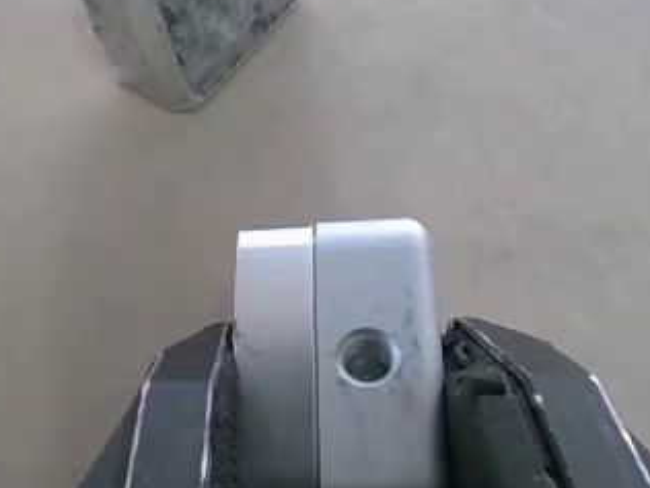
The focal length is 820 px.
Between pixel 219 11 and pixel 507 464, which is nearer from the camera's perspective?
pixel 507 464

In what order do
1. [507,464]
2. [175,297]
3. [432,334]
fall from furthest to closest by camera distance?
[175,297]
[432,334]
[507,464]

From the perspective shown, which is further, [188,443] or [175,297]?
[175,297]

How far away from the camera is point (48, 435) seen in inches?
4.83

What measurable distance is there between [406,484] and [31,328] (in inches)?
3.13

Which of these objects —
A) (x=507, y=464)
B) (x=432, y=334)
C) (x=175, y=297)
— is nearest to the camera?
(x=507, y=464)

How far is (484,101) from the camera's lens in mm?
151

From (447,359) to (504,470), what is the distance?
0.025 m

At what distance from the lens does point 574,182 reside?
13.9 cm

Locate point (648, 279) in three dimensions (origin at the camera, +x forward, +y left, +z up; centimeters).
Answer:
(12.7, -4.9, -0.5)

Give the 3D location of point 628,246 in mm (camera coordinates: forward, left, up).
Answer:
(131, -47, 0)

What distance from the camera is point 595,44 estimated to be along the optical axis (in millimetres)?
156

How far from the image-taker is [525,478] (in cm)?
6.5

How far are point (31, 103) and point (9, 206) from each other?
2.7 centimetres

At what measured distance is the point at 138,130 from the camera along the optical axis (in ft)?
0.520

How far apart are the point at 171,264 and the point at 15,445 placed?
0.039 m

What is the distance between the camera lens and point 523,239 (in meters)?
0.133

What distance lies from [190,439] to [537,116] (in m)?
0.101

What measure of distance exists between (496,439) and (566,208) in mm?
74

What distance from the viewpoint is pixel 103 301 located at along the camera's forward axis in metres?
0.136

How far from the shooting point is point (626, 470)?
2.55 inches

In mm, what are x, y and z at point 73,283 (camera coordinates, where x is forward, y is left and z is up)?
(139, 44, -7)

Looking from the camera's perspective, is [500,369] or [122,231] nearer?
[500,369]
